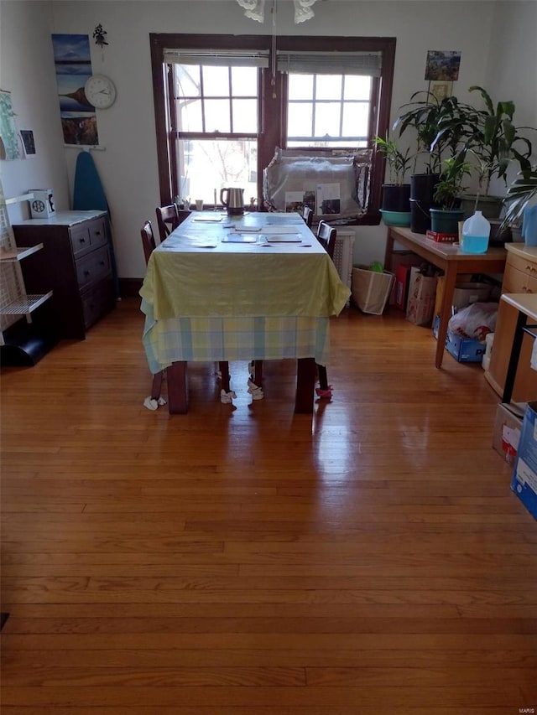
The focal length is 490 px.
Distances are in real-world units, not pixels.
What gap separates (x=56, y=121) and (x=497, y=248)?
3571 millimetres

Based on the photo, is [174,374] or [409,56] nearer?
[174,374]

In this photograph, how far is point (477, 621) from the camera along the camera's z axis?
1.47 m

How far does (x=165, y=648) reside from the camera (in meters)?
1.38

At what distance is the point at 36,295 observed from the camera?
3422 mm

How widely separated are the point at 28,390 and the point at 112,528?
1408mm

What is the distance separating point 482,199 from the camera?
3402mm

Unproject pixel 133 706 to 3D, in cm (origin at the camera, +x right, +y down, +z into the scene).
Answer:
(-34, 89, 125)

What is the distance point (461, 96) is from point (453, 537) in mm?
3781

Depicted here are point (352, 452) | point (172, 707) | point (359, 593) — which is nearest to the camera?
point (172, 707)

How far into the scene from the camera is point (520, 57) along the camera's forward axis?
3549mm

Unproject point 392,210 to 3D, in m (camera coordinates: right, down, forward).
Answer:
(1.05, -1.24, 4.15)

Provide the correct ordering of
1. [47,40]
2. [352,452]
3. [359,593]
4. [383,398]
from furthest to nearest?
[47,40] > [383,398] > [352,452] > [359,593]

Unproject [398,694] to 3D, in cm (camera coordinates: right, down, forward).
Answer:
(34, 88, 128)

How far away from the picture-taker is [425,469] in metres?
2.20

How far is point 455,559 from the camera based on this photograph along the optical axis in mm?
1698

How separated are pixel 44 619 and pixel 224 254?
157 centimetres

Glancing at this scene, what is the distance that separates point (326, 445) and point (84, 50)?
12.3 ft

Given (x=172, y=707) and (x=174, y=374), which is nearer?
(x=172, y=707)

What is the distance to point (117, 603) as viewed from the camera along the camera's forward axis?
4.98 ft

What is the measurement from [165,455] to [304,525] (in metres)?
0.76

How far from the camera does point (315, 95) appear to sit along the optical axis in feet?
13.7

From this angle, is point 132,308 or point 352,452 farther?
point 132,308
